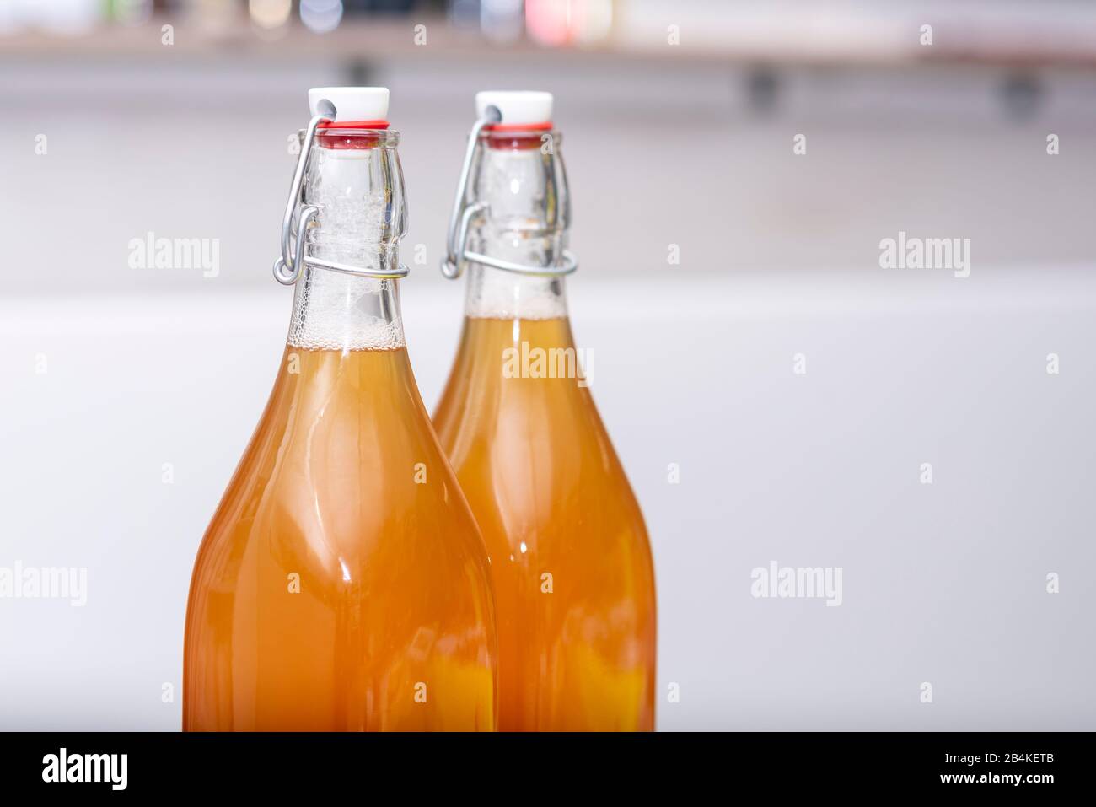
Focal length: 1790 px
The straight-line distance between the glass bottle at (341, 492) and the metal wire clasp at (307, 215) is 8 cm.
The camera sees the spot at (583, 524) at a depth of 59 cm.
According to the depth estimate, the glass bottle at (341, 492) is 52 cm from the camera.
